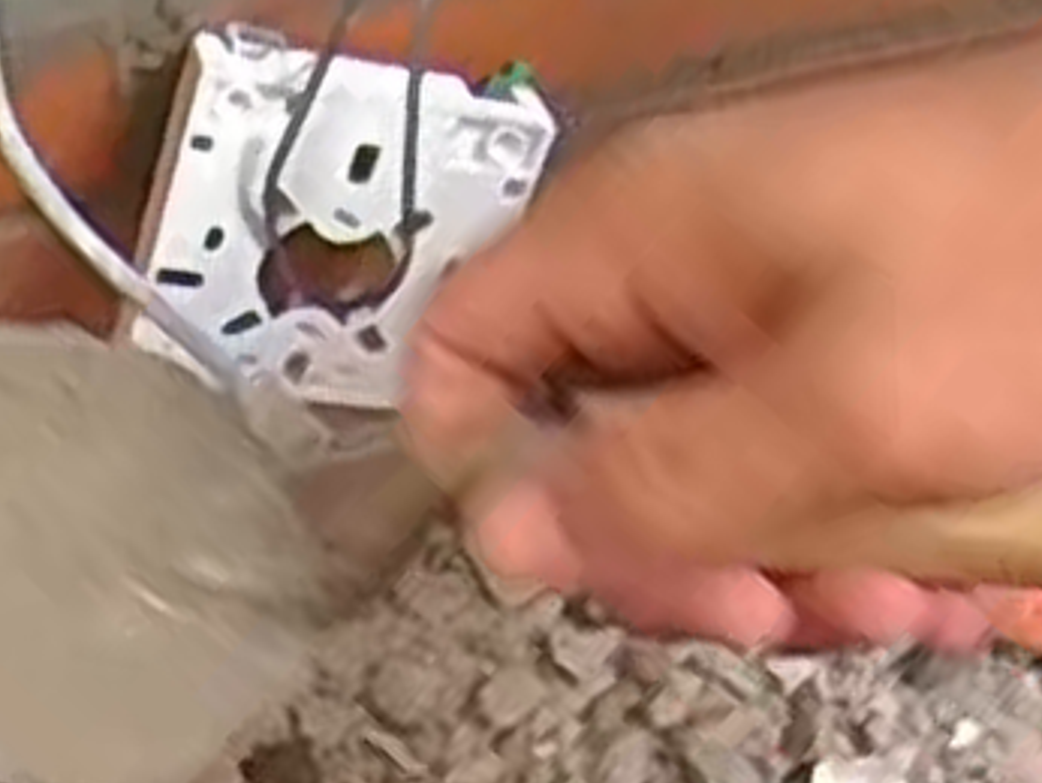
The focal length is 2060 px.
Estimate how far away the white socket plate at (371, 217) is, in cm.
48.9
